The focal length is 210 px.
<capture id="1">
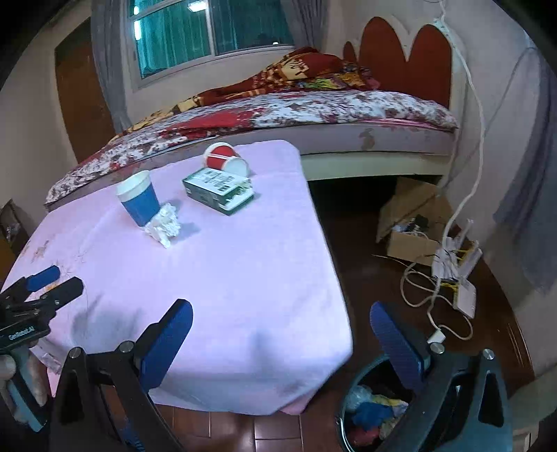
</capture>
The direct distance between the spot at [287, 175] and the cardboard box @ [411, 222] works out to 712mm.
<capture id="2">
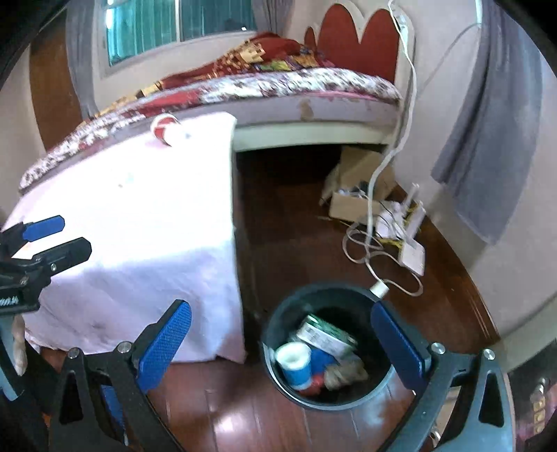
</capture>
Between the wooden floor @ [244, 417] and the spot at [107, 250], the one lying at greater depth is the wooden floor @ [244, 417].
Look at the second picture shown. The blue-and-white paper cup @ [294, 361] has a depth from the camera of 367mm.
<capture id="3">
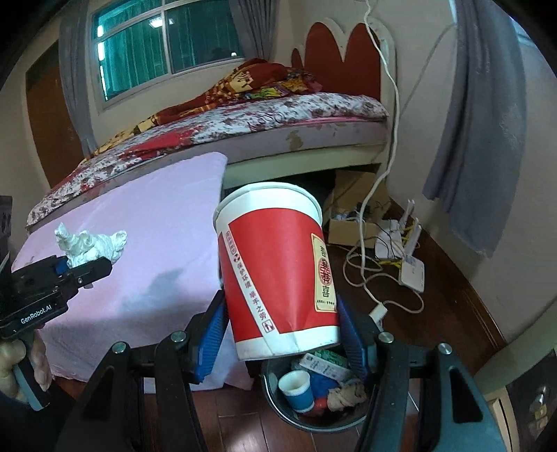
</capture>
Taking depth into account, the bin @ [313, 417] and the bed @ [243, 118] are 926mm apart.
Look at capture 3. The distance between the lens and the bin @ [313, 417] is 373mm.
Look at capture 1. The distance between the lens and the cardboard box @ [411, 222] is 812mm.
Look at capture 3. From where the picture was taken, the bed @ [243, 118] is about 666mm away.
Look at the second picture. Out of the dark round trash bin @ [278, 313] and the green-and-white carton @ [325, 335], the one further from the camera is the green-and-white carton.
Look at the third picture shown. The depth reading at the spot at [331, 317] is 89mm.
